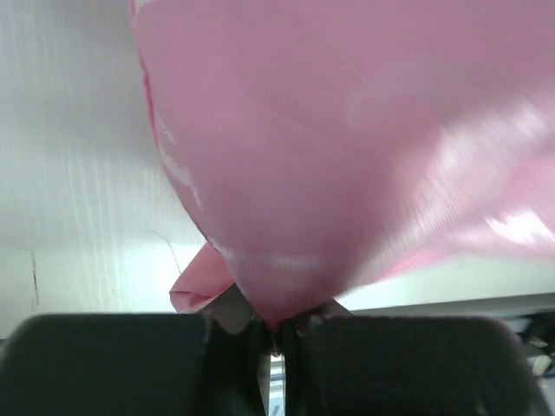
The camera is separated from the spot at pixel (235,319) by 7cm.
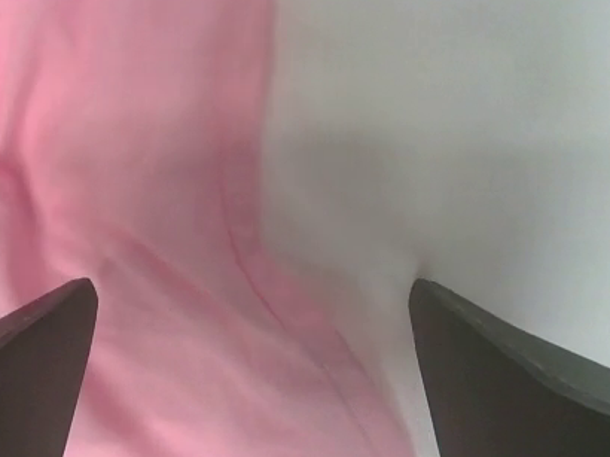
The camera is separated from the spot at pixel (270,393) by 16cm.
